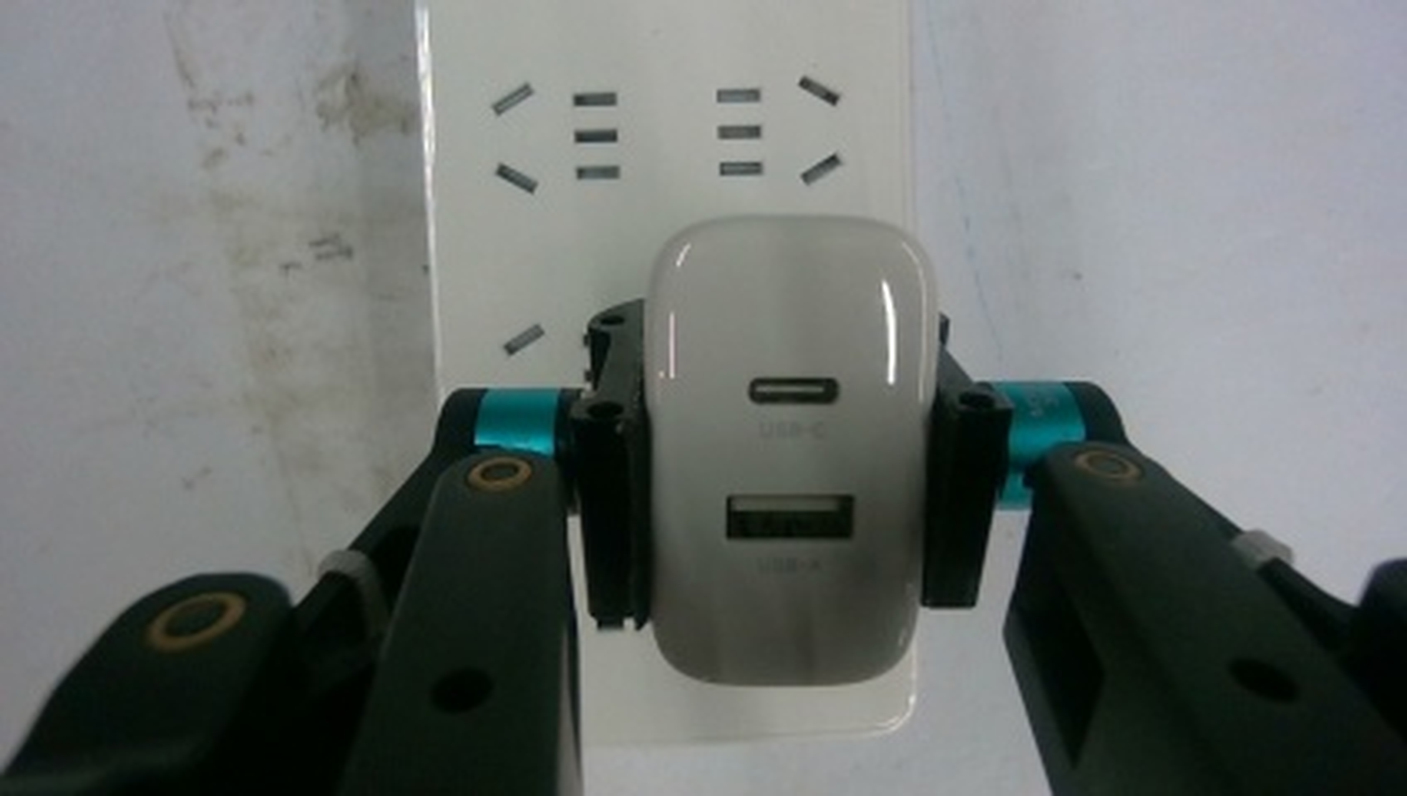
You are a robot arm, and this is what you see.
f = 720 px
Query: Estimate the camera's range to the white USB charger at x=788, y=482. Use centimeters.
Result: Approximately 9.0 cm.
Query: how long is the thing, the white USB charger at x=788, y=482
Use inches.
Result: I'd guess 2.4 in.
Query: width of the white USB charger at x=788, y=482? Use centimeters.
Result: Around 3.4 cm, I'd say.
